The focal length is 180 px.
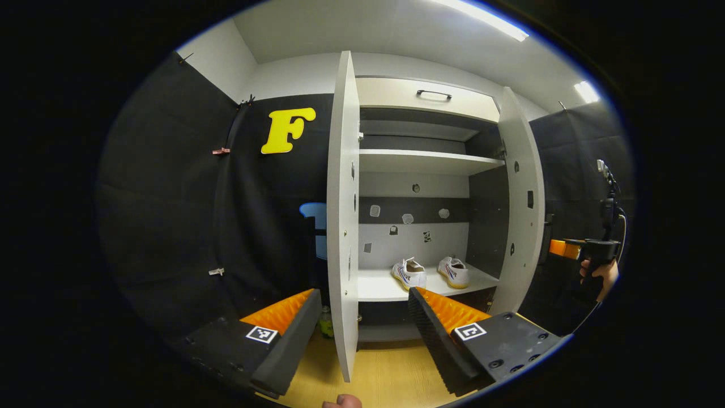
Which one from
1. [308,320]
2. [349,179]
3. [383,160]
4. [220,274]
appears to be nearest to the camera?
[308,320]

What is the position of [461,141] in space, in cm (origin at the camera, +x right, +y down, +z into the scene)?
(46.4, -33.9, 69.9)

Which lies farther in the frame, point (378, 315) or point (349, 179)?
point (378, 315)

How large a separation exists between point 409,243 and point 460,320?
665 millimetres

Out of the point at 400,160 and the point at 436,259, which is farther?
the point at 436,259

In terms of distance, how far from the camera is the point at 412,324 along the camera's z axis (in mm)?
498

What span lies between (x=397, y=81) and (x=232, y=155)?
2.980ft

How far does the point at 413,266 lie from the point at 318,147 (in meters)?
0.77

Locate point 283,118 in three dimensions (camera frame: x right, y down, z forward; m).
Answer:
(-0.448, -0.575, 0.856)

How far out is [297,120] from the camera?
0.87m

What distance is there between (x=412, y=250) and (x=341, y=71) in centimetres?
72.2

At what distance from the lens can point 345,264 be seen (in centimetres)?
22.5

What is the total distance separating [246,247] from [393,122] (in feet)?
3.08

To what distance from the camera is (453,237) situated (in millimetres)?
717

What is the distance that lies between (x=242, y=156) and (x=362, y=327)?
1068mm

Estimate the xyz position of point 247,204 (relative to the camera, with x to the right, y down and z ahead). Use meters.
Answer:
(-0.588, -0.009, 0.800)

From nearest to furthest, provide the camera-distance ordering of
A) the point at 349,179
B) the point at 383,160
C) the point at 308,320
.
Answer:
the point at 308,320 → the point at 349,179 → the point at 383,160

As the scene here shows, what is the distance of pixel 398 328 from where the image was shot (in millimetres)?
483

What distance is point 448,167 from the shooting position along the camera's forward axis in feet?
1.91

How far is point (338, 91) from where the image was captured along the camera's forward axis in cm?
19.6

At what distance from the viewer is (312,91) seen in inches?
35.37

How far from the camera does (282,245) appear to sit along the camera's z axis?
0.84 m
